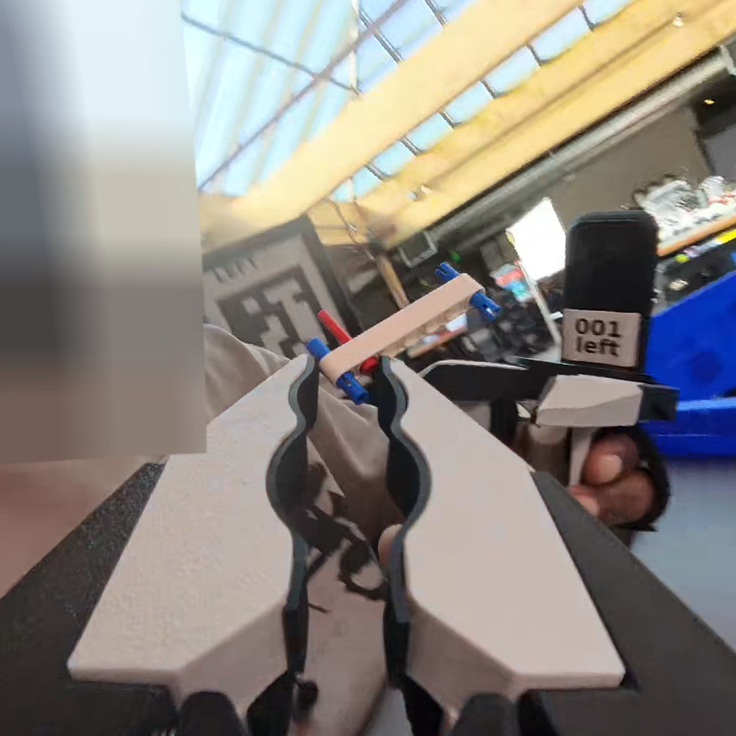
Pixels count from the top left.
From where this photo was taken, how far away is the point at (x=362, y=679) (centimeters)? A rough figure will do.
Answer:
32
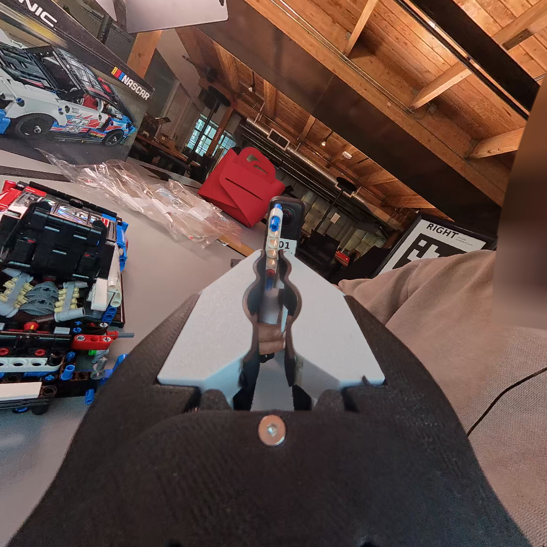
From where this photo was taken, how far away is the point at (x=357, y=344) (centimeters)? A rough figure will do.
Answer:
7
